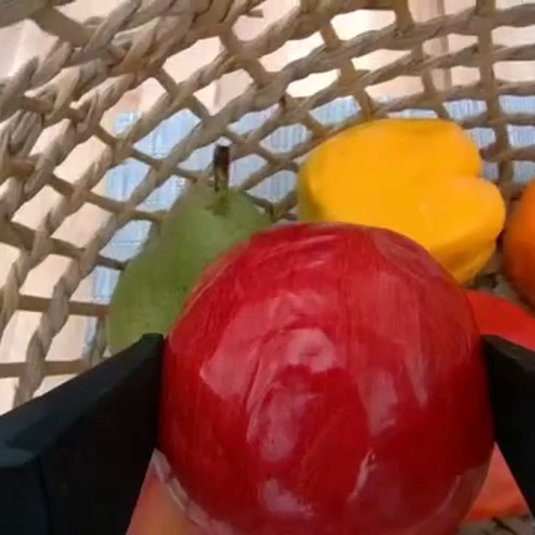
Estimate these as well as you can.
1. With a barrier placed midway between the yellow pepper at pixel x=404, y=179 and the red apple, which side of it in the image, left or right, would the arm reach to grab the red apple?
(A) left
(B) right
A
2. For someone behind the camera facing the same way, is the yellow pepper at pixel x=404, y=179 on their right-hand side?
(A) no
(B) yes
B
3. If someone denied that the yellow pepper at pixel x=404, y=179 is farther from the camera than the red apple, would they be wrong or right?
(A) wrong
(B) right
A
